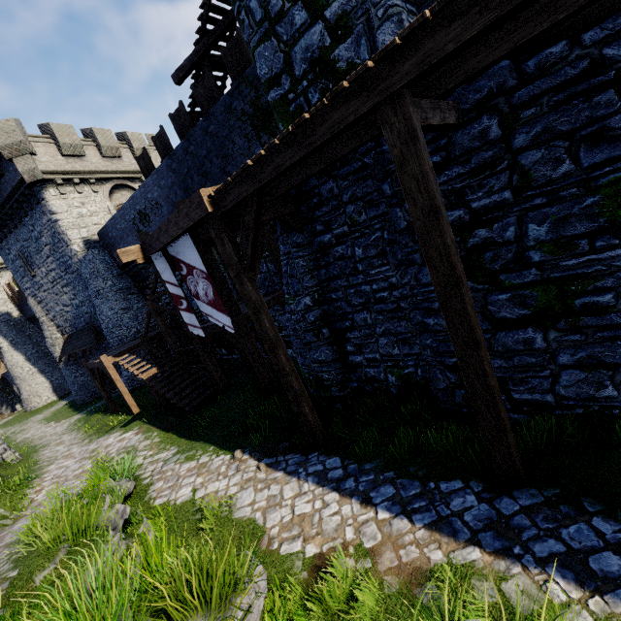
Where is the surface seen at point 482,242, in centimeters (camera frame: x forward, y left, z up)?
(533, -296, 117)

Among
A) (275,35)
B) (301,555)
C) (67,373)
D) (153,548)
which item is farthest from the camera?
(67,373)

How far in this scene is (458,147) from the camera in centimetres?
514

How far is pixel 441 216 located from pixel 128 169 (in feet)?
84.6

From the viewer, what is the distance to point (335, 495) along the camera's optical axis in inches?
223

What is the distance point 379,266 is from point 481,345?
3274 mm

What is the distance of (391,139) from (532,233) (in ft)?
9.65

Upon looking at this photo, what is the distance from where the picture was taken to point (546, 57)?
425cm

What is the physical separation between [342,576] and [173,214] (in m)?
7.00

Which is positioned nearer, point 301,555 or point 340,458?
point 301,555

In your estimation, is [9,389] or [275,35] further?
[9,389]

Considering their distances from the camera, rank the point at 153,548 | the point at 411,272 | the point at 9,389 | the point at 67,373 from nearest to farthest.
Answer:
1. the point at 153,548
2. the point at 411,272
3. the point at 67,373
4. the point at 9,389

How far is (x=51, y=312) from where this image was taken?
23391 millimetres

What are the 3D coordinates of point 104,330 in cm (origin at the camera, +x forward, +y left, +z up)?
(1995, 1325, -128)

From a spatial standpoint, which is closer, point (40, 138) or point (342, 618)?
point (342, 618)

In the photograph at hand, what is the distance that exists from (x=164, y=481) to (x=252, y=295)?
227 inches

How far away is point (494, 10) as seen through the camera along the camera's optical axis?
2568 millimetres

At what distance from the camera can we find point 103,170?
69.0ft

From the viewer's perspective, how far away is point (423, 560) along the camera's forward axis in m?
4.12

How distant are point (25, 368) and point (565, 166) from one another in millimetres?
41821

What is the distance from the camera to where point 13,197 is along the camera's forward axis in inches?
755

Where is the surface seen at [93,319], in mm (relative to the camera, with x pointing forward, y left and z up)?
(21328, 14896, -633)

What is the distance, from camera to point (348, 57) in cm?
604
